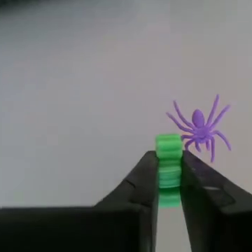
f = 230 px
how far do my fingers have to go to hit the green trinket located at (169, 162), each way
0.1 centimeters left, 0.6 centimeters up, 0.8 centimeters back
